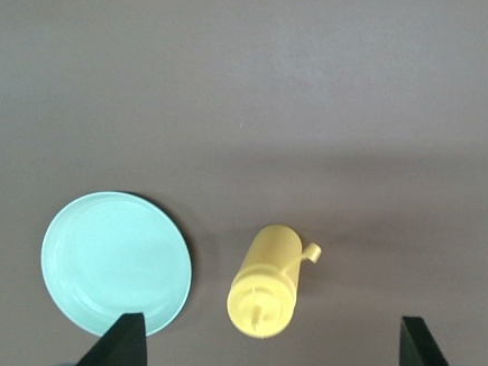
Is the gripper currently to the right of the yellow squeeze bottle near (264, 290), so that it must move left?
Yes
How far in front of the tool tip does the yellow squeeze bottle near (264, 290) sit along the gripper's pointing direction, ignoring sideways offset in meters? No need to be exact.
Approx. 0.23 m
